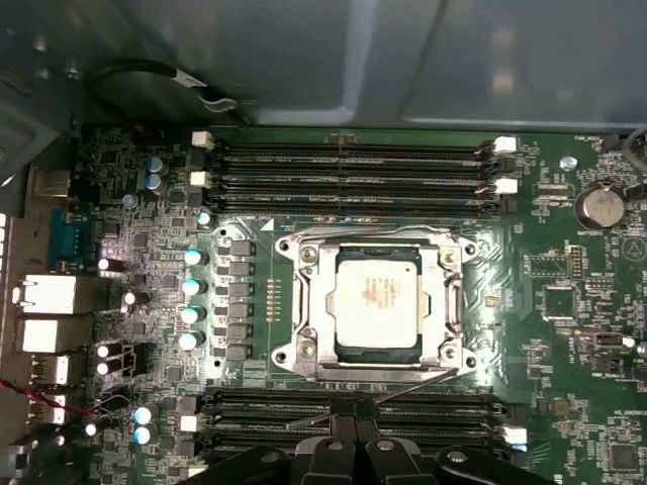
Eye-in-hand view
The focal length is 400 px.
What's the 3D distance pixel x=86, y=243 to the point at x=321, y=304? [mm] Tell me briefly.
My estimate is 126 mm.
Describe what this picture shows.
A black robot gripper is positioned over a green computer motherboard with a processor in its socket, inside a metal case.
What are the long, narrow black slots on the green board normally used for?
Holding memory modules
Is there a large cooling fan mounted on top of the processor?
No, its top is exposed
depth from camera for the point at x=321, y=304
[mm] Tell me briefly.
Roughly 195 mm from the viewpoint.
